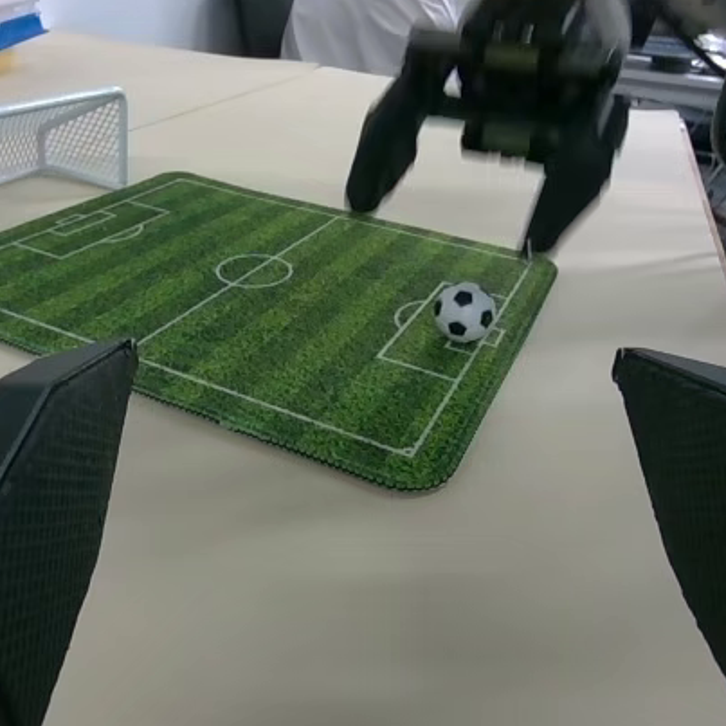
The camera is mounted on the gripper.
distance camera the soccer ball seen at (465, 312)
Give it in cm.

~26.6 cm

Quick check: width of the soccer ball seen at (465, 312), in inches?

~0.9 in

